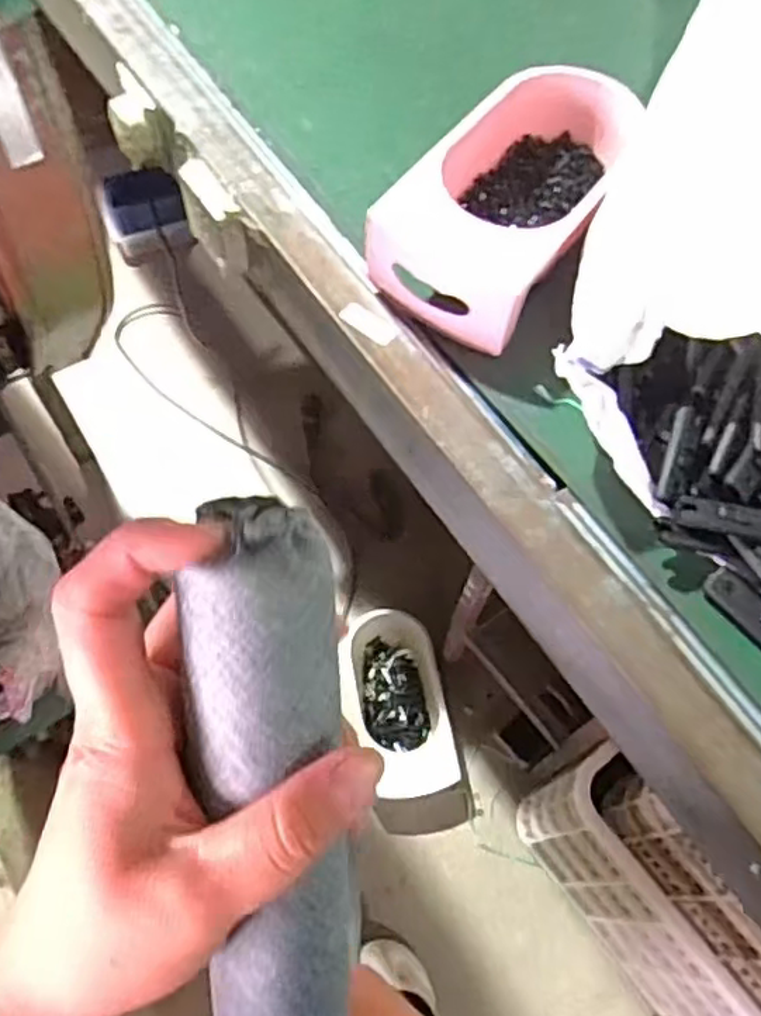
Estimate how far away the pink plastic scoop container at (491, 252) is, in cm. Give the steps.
Opposite edges: (587, 68), (418, 320)
Physical size ~ 28.9 cm
Size in the image = sqrt((587 - 418)**2 + (320 - 68)**2) = 303 px
Focal length ~ 810 px
Distance from the camera = focal length * physical size / size in the image = 810 * 28.9 / 303 = 77.3 cm
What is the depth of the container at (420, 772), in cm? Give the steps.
Opposite edges: (372, 609), (430, 834)
Physical size ~ 40.4 cm
Size in the image = sqrt((430 - 372)**2 + (834 - 609)**2) = 232 px
Distance from the camera = focal length * physical size / size in the image = 810 * 40.4 / 232 = 141.1 cm
